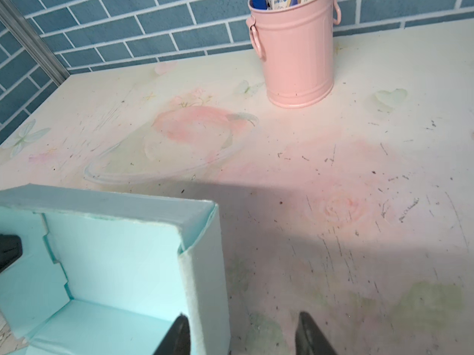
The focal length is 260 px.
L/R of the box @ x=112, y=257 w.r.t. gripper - left
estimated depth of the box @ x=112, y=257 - 7.5 inches
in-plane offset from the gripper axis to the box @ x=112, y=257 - left: 3.6 inches, then down: 1.8 inches
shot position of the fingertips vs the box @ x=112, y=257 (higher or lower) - lower
